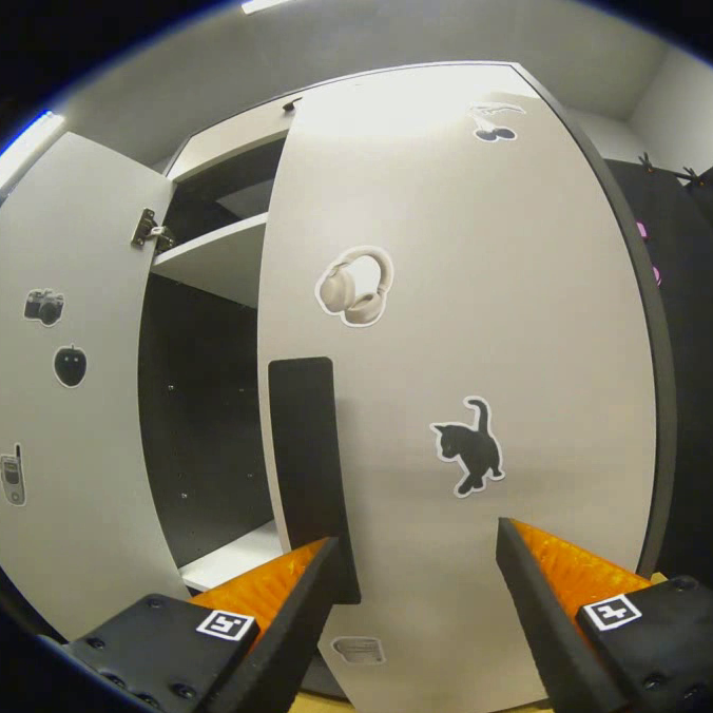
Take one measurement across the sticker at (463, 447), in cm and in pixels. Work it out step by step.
Real size ≈ 3.9 cm
Edge pixels: (438, 454), (495, 439)
Apparent size = √((495 − 438)² + (454 − 439)²) = 59 px
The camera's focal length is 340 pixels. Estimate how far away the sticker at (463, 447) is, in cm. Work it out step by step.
Distance from the camera = focal length × real size / apparent size = 340 × 3.9 / 59 = 22.5 cm
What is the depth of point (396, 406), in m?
0.22
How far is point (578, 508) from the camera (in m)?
0.20
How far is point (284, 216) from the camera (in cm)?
23.4
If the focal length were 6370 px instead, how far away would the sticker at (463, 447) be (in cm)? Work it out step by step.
Distance from the camera = focal length × real size / apparent size = 6370 × 3.9 / 59 = 421.1 cm
